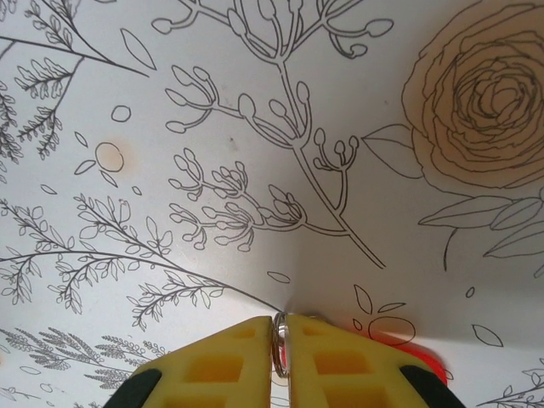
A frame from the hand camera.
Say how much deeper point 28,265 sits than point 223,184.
0.032 m.

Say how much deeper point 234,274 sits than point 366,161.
0.022 m.

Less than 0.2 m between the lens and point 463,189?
Yes.

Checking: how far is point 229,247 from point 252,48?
0.053 m.

